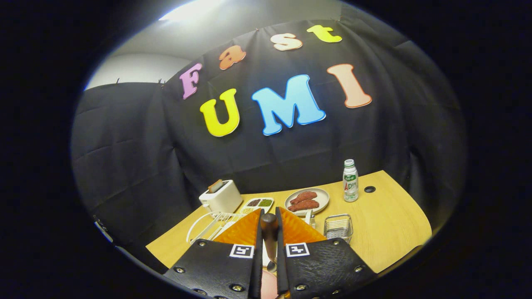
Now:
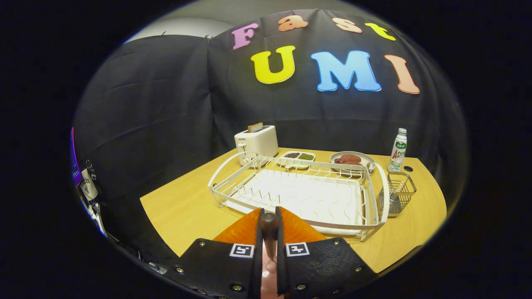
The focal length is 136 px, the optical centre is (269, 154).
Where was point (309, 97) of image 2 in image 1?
[259, 143]
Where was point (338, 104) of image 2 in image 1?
[287, 145]
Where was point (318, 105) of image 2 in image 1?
[268, 150]
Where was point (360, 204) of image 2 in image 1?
hidden
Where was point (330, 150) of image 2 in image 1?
[289, 188]
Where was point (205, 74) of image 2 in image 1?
[166, 130]
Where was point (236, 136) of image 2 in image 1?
[200, 197]
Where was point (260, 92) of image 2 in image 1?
[215, 146]
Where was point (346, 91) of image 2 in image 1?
[290, 129]
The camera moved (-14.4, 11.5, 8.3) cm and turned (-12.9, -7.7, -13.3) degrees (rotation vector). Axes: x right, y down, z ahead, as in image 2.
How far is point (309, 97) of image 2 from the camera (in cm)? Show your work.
Same point in image 1: (259, 143)
Lens distortion: too large to triangulate
Estimated depth: about 66.6 cm
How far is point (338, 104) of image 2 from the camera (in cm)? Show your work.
Same point in image 1: (287, 145)
Lens distortion: too large to triangulate
Estimated depth: about 60.4 cm
